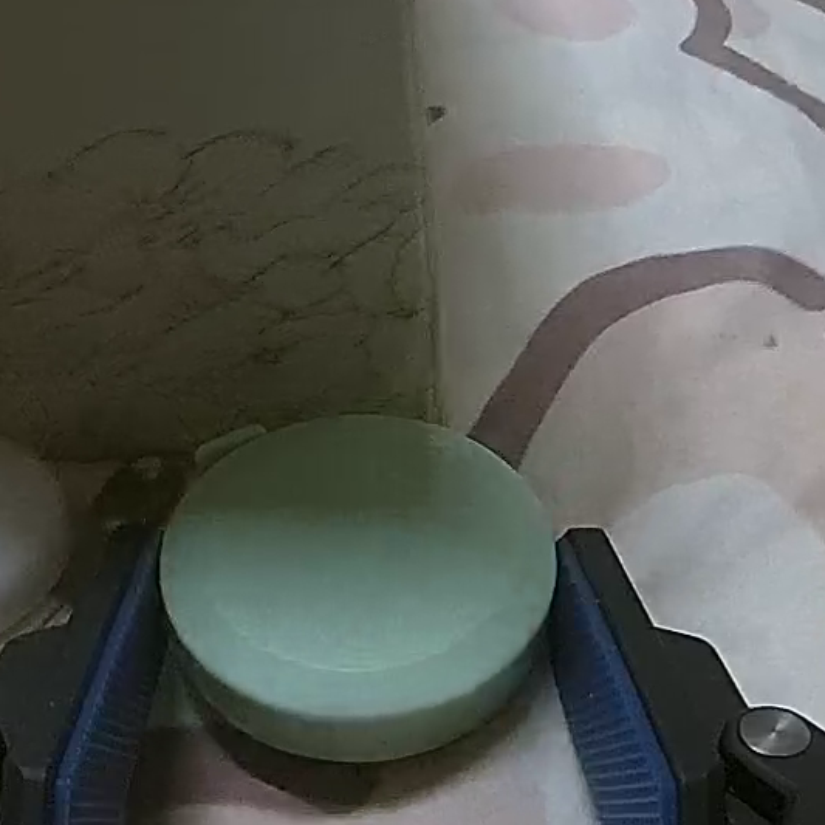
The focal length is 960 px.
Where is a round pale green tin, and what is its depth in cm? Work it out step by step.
Position in the image: (361, 584)
Edge pixels: (161, 589), (553, 589)
Span in pixels = 553 - 161 = 392 px
True span ≈ 4.6 cm
Distance = focal length * true span / span in pixels = 960 * 4.6 / 392 = 11.3 cm
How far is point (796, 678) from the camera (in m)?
0.106
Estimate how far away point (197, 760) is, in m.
0.108
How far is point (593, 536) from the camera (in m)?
0.112
